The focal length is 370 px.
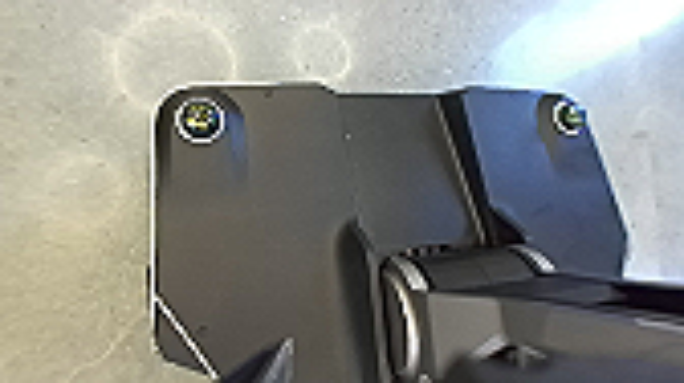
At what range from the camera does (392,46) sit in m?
0.874

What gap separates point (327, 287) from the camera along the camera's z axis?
413 millimetres

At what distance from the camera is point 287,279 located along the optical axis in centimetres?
41.1

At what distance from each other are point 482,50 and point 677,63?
2.254 feet

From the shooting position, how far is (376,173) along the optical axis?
50.9 cm

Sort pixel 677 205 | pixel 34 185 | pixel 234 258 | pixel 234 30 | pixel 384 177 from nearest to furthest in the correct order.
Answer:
pixel 234 258 → pixel 384 177 → pixel 34 185 → pixel 234 30 → pixel 677 205

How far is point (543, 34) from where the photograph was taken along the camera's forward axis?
1.003 m

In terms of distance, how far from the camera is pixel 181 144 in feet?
1.386

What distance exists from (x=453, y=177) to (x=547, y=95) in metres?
0.218

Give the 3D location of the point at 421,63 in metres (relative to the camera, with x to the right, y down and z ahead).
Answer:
(0.191, -0.308, 0.890)

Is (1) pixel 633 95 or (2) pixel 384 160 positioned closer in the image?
(2) pixel 384 160

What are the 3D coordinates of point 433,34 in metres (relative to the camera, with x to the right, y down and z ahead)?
(0.226, -0.386, 0.911)

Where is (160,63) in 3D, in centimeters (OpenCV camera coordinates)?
(-35.5, -25.1, 72.5)

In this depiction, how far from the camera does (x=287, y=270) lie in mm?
413

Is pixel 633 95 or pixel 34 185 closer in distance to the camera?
pixel 34 185

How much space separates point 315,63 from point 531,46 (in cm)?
59.9

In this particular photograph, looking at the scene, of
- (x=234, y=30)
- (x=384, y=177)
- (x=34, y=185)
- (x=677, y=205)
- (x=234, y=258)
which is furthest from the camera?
(x=677, y=205)

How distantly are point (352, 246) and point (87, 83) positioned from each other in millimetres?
617

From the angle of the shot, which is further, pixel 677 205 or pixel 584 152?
pixel 677 205

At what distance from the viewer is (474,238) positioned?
1.681 feet

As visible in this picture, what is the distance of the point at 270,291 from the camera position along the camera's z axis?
40.5cm

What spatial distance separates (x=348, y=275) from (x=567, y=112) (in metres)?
0.430

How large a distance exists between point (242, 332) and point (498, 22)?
976 mm
